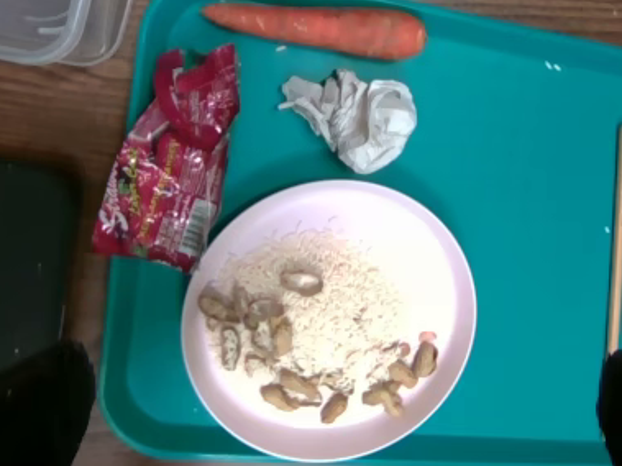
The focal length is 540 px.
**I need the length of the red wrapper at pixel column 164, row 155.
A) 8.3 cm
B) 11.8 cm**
B

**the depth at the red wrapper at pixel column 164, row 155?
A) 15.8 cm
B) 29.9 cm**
B

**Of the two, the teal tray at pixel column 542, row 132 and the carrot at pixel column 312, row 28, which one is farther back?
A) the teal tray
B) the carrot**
A

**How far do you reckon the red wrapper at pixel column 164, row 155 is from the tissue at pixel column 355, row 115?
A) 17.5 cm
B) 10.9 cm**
B

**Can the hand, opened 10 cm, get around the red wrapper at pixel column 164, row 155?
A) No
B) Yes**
B

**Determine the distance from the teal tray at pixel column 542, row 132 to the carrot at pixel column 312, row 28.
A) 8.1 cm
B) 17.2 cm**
B

